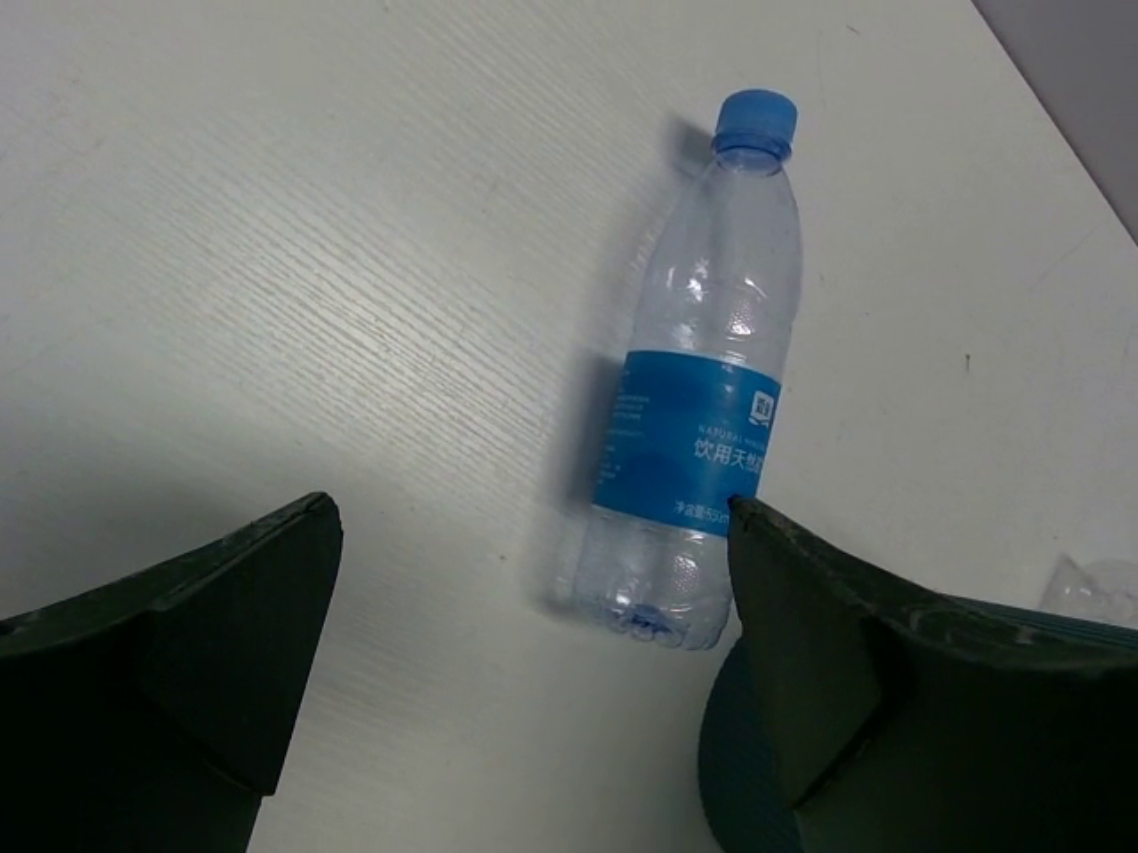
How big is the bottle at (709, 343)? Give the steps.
Real size ≈ 22.2 cm
Endpoints: (641, 638), (768, 91)
Apparent size = √((768 − 641)² + (638 − 91)²) = 562 px
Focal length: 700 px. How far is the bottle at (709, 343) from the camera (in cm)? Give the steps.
Depth = focal length × real size ÷ apparent size = 700 × 22.2 ÷ 562 = 27.7 cm
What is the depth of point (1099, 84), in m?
0.403
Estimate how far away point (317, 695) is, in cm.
25.8
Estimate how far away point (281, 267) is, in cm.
24.5
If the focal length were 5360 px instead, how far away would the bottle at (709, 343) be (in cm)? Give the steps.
Depth = focal length × real size ÷ apparent size = 5360 × 22.2 ÷ 562 = 211.7 cm
